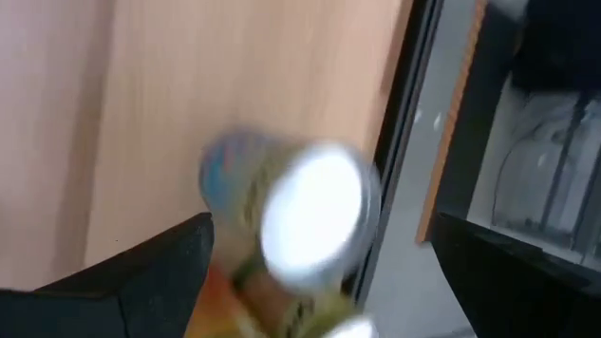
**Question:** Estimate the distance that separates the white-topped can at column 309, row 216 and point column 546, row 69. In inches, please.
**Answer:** roughly 90.3 inches

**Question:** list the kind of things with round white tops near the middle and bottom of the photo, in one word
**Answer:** cans

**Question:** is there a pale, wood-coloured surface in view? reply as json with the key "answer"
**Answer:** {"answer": "yes"}

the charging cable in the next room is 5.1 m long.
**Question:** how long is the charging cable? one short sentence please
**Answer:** the charging cable is 5.1 m long.

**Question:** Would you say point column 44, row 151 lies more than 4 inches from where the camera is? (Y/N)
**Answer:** Y

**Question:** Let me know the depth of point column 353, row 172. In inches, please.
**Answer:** roughly 5.6 inches

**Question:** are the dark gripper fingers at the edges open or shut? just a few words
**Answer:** open, spread apart

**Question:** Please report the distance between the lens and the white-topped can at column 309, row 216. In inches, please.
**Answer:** roughly 5.2 inches

